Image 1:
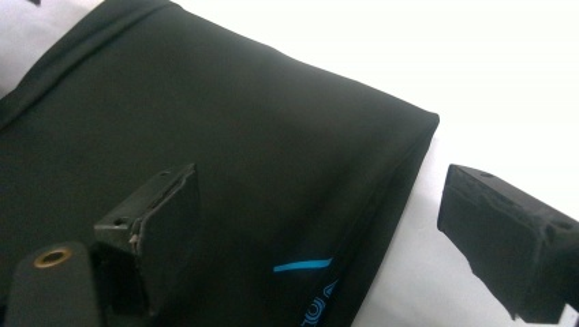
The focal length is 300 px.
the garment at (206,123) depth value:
153 mm
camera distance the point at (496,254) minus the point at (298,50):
-112 mm
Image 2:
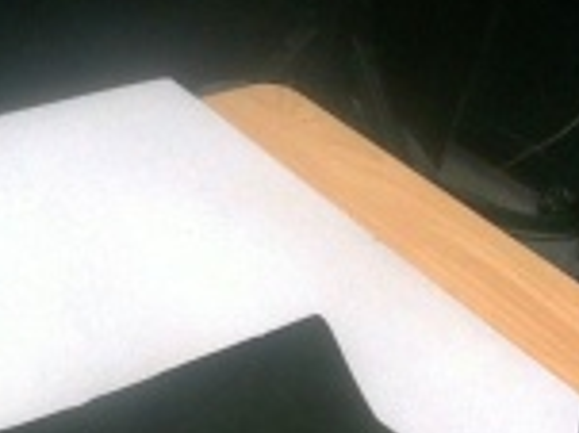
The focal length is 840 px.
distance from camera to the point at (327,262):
422 mm
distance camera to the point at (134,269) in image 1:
62 mm
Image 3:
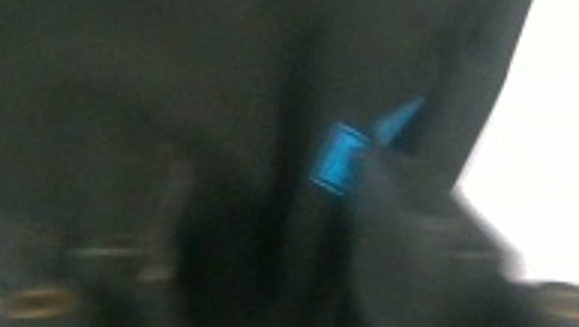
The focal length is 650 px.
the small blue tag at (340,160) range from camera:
111 mm
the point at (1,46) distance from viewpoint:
131 mm
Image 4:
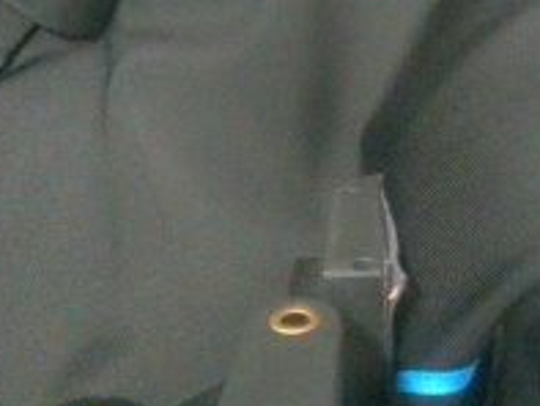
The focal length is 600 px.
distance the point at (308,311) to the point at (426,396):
19 mm
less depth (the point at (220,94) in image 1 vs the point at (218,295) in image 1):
The point at (218,295) in image 1
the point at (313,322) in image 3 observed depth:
102 mm
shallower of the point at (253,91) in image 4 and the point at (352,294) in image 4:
The point at (352,294) in image 4
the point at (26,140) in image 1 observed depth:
163 mm
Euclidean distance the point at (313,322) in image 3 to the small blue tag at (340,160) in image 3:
27 mm
